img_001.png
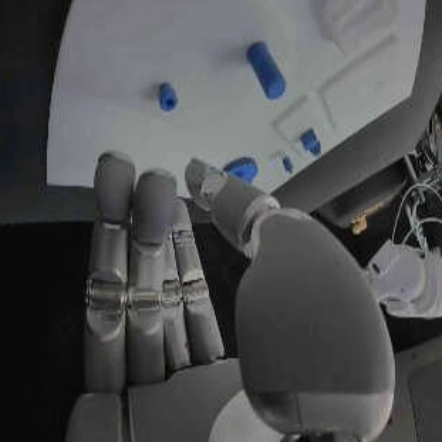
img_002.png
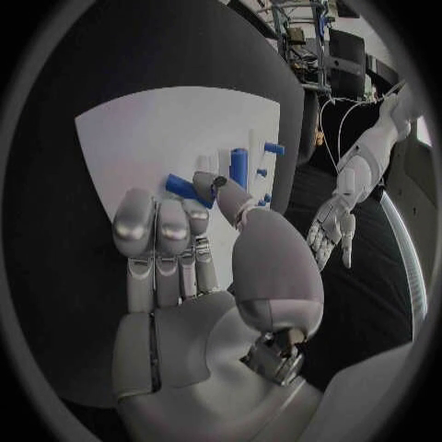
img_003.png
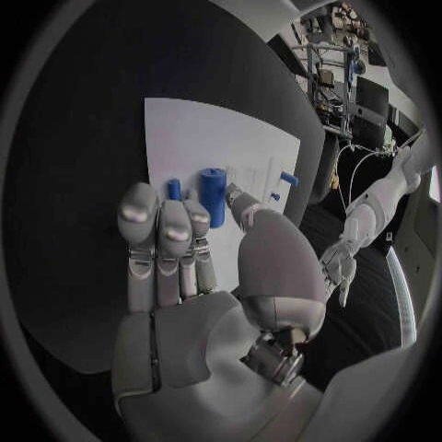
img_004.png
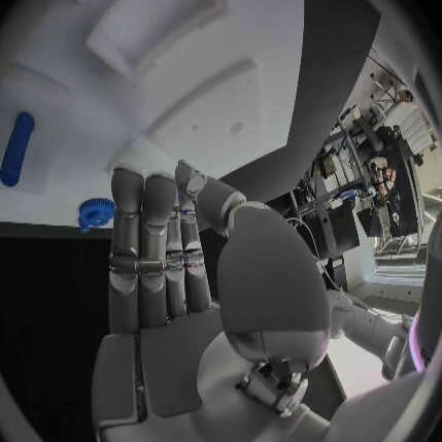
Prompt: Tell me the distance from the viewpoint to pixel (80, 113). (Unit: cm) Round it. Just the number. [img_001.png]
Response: 13

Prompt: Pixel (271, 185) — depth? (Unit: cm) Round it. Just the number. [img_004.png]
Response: 45

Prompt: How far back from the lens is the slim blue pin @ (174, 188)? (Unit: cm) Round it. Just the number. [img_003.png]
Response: 12

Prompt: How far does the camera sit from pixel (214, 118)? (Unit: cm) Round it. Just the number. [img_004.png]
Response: 13

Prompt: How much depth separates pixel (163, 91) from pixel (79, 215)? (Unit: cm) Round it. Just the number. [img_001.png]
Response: 11

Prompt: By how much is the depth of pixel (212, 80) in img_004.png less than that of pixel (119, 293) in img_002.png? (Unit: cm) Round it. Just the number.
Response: 2

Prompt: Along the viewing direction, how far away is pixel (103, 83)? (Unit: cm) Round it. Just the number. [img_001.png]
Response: 12

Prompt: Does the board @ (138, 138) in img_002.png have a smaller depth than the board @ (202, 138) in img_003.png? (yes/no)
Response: Yes

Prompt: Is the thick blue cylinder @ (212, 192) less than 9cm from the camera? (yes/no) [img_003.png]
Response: No

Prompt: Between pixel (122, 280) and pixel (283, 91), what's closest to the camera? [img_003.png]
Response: pixel (122, 280)

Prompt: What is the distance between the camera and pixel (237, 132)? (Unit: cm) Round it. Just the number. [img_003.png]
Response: 16

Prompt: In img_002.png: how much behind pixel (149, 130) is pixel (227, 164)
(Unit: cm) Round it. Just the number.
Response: 9

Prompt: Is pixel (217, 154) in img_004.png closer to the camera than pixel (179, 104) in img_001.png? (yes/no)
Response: No

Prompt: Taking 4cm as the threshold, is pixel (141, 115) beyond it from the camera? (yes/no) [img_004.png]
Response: Yes

